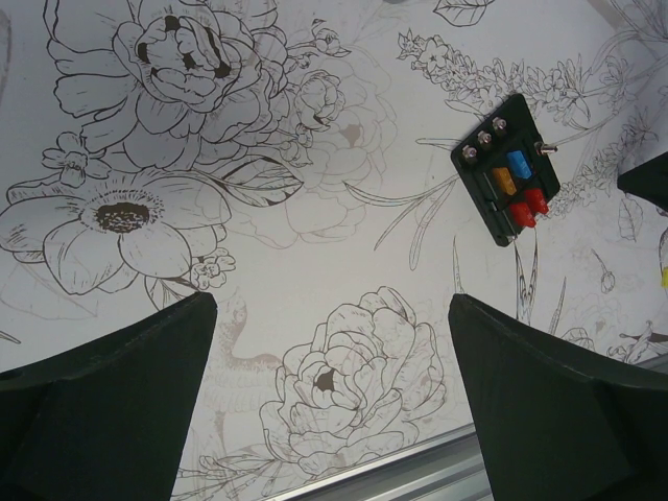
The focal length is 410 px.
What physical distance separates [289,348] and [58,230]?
135mm

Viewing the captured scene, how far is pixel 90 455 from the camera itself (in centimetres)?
7.5

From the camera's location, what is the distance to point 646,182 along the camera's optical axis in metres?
0.321

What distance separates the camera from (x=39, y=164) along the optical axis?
0.178 m

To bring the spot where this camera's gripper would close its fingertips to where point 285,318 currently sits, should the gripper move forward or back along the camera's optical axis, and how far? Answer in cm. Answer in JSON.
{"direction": "forward", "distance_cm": 9.3}

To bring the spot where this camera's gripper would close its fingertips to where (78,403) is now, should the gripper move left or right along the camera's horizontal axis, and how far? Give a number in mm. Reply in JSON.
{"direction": "left", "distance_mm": 39}

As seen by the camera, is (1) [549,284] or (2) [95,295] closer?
(2) [95,295]

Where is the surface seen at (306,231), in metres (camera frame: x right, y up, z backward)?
(-0.016, 0.012, -0.237)

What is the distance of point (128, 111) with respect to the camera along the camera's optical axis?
0.188 metres

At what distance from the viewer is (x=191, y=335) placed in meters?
0.128

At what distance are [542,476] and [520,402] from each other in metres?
0.015

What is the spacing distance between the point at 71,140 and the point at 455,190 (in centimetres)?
22.1

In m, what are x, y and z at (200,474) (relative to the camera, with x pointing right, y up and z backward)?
(-0.079, -0.132, -0.240)

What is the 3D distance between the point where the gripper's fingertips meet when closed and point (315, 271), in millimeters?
95

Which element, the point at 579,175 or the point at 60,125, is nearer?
the point at 60,125

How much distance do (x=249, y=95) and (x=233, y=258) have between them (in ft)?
0.281

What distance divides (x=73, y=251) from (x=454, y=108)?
0.231 metres

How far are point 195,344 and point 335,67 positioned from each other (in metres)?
0.168

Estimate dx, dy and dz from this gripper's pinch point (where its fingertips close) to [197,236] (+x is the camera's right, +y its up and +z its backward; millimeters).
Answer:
(-65, 26, -63)

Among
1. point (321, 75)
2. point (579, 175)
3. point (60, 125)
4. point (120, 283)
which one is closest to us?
point (60, 125)

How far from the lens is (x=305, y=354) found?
253 millimetres

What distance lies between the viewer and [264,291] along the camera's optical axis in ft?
0.767

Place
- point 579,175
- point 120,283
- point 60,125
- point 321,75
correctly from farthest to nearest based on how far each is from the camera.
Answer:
point 579,175 > point 321,75 > point 120,283 > point 60,125

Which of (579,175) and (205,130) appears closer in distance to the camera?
(205,130)

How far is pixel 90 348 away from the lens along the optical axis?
9.1 cm

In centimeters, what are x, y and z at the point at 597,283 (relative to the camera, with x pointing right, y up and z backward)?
(23.6, -2.8, -36.4)

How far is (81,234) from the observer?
19.0 centimetres
